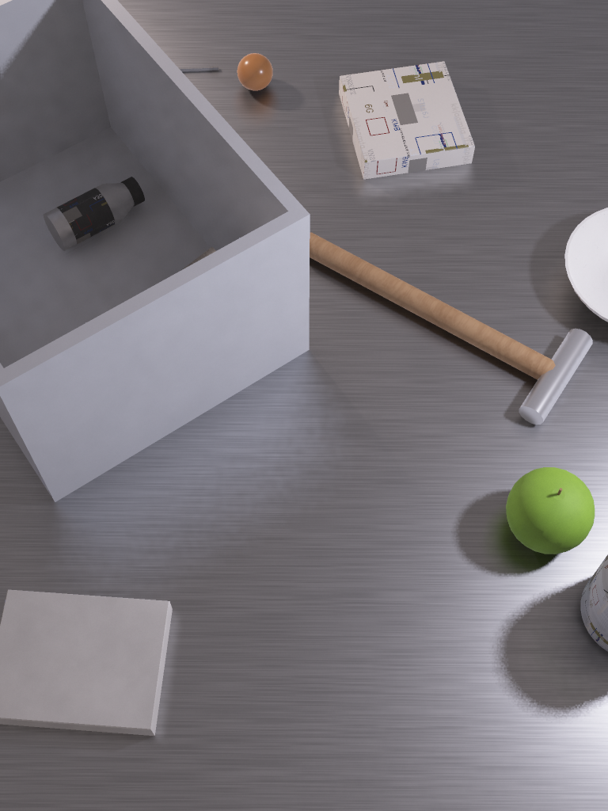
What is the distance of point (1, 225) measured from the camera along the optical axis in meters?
1.173

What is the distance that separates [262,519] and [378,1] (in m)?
0.731

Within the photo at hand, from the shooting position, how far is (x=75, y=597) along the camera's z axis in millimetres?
942

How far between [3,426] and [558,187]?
668 millimetres

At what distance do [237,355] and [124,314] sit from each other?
180 mm

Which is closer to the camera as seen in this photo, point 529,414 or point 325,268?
point 529,414

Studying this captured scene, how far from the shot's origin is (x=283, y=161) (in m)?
1.222

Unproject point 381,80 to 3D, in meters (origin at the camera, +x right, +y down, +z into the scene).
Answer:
(0.091, -0.384, 1.244)

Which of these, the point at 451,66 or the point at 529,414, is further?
the point at 451,66

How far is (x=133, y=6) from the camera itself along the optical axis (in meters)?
1.348

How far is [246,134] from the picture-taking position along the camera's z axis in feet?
4.075

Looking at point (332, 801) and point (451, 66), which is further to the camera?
point (451, 66)

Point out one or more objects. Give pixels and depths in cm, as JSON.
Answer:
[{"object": "ball", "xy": [255, 71], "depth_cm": 124.1}]

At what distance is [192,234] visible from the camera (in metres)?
1.167

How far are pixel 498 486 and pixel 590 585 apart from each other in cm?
13.9

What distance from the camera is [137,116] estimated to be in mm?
1133

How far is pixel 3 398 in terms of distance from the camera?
836 mm

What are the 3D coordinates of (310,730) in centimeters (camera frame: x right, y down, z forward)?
(0.6, 28.1, 90.9)
